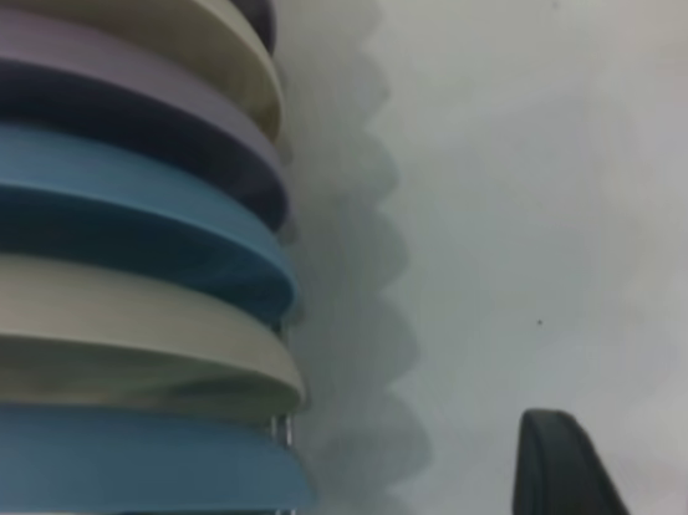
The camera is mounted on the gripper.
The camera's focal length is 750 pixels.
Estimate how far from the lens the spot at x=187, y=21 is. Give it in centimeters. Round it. 24 centimeters
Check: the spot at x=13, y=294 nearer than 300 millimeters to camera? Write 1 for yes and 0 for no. 1
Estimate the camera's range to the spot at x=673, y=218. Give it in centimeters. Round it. 26 centimeters
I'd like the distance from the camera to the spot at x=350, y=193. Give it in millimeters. 333 millimeters
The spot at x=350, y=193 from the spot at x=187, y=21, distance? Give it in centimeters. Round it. 11 centimeters
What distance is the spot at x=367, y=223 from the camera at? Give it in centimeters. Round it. 32 centimeters
